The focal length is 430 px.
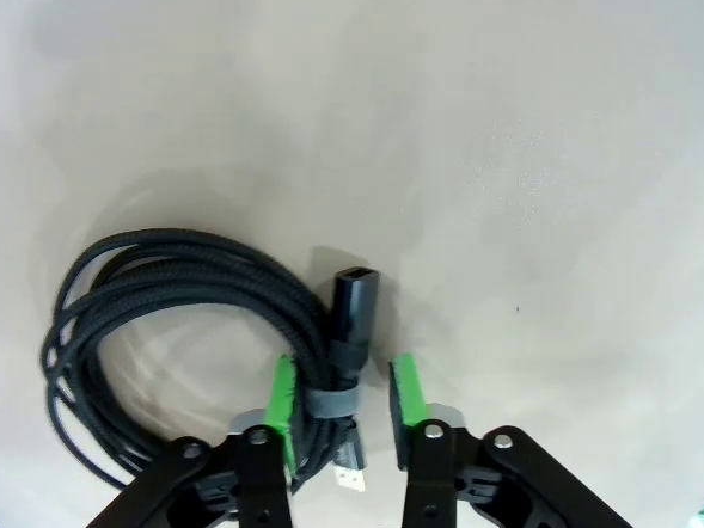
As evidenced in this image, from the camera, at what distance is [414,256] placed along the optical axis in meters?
0.14

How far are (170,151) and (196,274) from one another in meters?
0.04

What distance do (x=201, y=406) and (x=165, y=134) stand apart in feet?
0.36

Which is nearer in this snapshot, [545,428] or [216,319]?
[216,319]

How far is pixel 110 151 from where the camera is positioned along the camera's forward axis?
127 millimetres

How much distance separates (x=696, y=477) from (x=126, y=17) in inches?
16.33

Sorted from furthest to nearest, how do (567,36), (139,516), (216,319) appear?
(216,319) → (567,36) → (139,516)

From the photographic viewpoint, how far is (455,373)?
163 mm

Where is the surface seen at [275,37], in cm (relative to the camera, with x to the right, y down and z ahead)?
(-2.3, -6.8, 11.7)

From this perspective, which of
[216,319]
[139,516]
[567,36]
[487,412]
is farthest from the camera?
[487,412]

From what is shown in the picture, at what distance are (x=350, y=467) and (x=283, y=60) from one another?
15.0cm

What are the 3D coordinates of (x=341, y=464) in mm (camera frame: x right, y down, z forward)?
(-4, 78, 157)

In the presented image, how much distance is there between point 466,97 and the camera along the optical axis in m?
0.12

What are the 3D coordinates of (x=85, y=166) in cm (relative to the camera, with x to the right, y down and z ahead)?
(-9.3, -3.4, 12.8)

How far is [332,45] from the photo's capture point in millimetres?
118

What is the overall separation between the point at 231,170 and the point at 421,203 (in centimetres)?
6.2

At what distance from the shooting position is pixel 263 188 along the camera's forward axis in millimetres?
134

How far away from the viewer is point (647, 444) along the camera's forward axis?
0.629 feet

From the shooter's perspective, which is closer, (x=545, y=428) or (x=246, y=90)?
(x=246, y=90)

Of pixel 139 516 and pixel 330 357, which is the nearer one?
pixel 139 516

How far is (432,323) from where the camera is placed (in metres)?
0.15

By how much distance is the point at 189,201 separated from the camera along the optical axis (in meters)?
0.14

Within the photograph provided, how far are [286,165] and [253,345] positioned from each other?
68 mm
